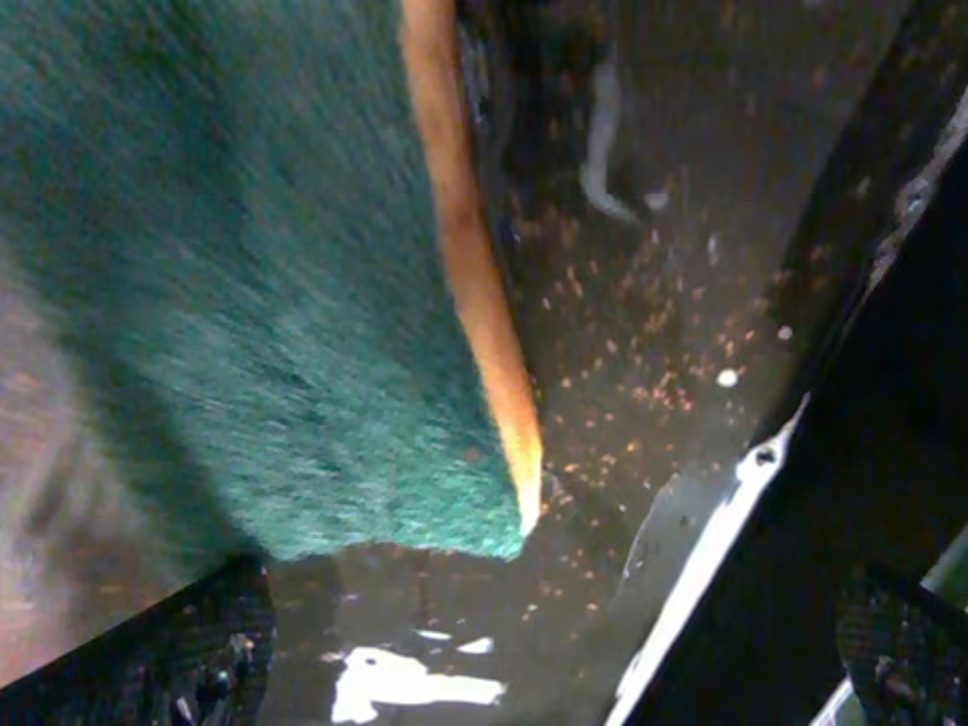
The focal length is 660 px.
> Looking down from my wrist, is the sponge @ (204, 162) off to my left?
Yes
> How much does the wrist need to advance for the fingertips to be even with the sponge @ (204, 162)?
1.4cm
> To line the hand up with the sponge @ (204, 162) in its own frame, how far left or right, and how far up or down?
Left by 4.3cm; up by 5.9cm
